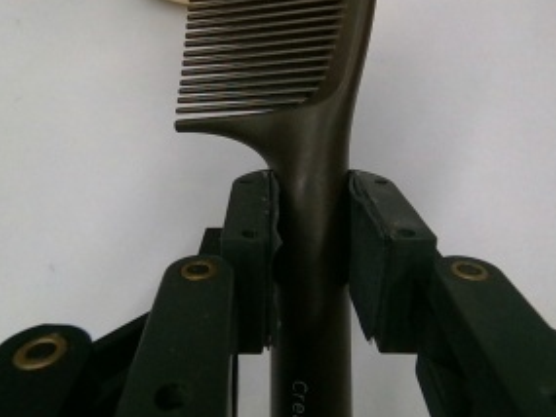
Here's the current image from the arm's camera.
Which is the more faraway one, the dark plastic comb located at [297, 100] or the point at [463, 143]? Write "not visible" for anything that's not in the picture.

the point at [463, 143]

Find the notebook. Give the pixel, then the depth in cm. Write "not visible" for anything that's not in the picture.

not visible

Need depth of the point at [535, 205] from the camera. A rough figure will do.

16 centimeters

